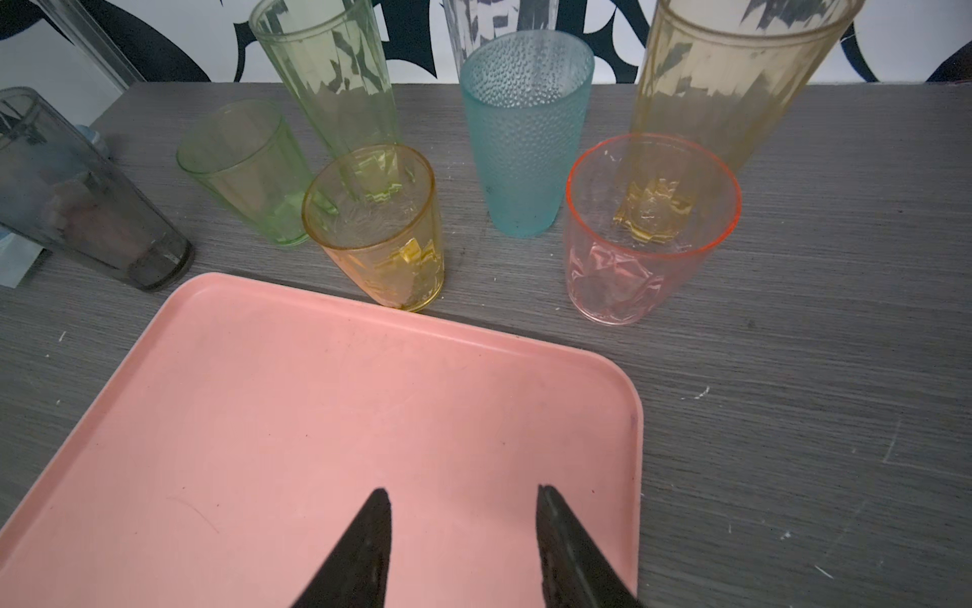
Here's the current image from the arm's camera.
To place the salmon-pink rectangular tray at column 281, row 400 at the short pink tumbler at column 653, row 193, the robot would have to move it horizontally to the right in the image.
To reach the salmon-pink rectangular tray at column 281, row 400, the dimpled teal tumbler at column 524, row 79 would have to move horizontally in the image, toward the left.
In image terms, the vertical direction the short pink tumbler at column 653, row 193 must move to reach the salmon-pink rectangular tray at column 281, row 400 is down.
For the short pink tumbler at column 653, row 193 versus the dimpled teal tumbler at column 524, row 79 in the camera frame, the vertical direction is down.
